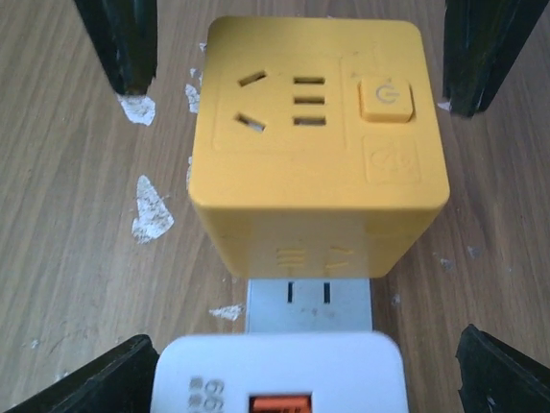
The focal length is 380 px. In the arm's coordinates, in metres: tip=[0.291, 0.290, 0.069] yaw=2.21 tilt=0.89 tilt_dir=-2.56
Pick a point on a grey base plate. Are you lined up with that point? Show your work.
Grey base plate: pixel (309, 302)
Spot straight below the gripper: (310, 355)
Offset right in the image: about 0.002 m
Offset up in the image: about 0.021 m
Image right, in the arm's axes = (cos(yaw), sin(yaw)) = (cos(2.21), sin(2.21)) = (-0.597, 0.803)
Image up, in the arm's axes = (-sin(yaw), cos(yaw)) = (-0.803, -0.597)
Move = offset right * image right + offset up * image up = 0.002 * (-0.597, 0.803) + 0.021 * (-0.803, -0.597) = (-0.018, -0.011) m
New position = tip + move = (0.291, 0.290) + (-0.018, -0.011) = (0.273, 0.279) m
Length of the move = sqrt((-0.018)^2 + (-0.011)^2) = 0.021 m
Lined up (within 0.02 m)? 0.021 >= 0.02, so no
